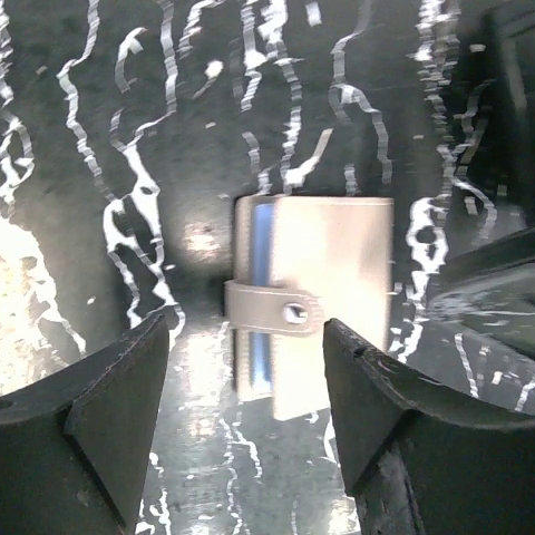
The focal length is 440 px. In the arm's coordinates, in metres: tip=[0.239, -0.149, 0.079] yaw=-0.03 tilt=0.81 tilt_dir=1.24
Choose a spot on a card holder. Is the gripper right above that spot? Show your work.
Card holder: pixel (330, 242)
Where the gripper would land: (202, 296)
Error right in the image ≈ 0.058 m
Error up in the image ≈ 0.028 m
Image right, in the arm's axes = (cos(yaw), sin(yaw)) = (cos(-0.03), sin(-0.03)) = (1.000, -0.030)
Image up, in the arm's axes = (-sin(yaw), cos(yaw)) = (0.030, 1.000)
Move = error right · image right + error up · image up = 0.058 · (1.000, -0.030) + 0.028 · (0.030, 1.000) = (0.059, 0.026) m
New position = tip + move = (0.239, -0.149) + (0.059, 0.026) = (0.298, -0.123) m
Distance to move = √(0.059² + 0.026²) = 0.064 m
Lined up (within 0.02 m)? 0.064 ≥ 0.02, so no
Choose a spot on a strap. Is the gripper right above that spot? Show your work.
Strap: pixel (261, 309)
Where the gripper would land: (202, 296)
Error right in the image ≈ 0.024 m
Error up in the image ≈ -0.003 m
Image right, in the arm's axes = (cos(yaw), sin(yaw)) = (cos(-0.03), sin(-0.03)) = (1.000, -0.030)
Image up, in the arm's axes = (-sin(yaw), cos(yaw)) = (0.030, 1.000)
Move = error right · image right + error up · image up = 0.024 · (1.000, -0.030) + (-0.003) · (0.030, 1.000) = (0.024, -0.004) m
New position = tip + move = (0.239, -0.149) + (0.024, -0.004) = (0.263, -0.153) m
Distance to move = √(0.024² + (-0.004)²) = 0.024 m
Lined up (within 0.02 m)? 0.024 ≥ 0.02, so no
